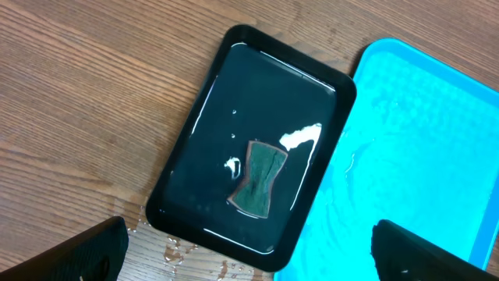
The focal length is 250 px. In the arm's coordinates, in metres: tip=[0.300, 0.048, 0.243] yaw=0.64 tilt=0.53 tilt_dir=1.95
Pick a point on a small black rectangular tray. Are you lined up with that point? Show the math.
Small black rectangular tray: pixel (232, 195)
Spot straight below the gripper: (222, 175)
Offset right in the picture ≈ 0.013 m
Offset up in the picture ≈ -0.025 m
Picture right, in the arm's axes = (cos(yaw), sin(yaw)) = (cos(0.64), sin(0.64)) = (0.802, 0.597)
Picture up, in the arm's axes = (-sin(yaw), cos(yaw)) = (-0.597, 0.802)
Move = offset right × picture right + offset up × picture up = 0.013 × (0.802, 0.597) + (-0.025) × (-0.597, 0.802) = (0.025, -0.012) m
Goal = tip + move = (0.300, 0.048) + (0.025, -0.012) = (0.325, 0.036) m
Distance to move = √(0.025² + (-0.012)²) = 0.028 m
Lined up (within 0.02 m)? 0.028 ≥ 0.02, so no
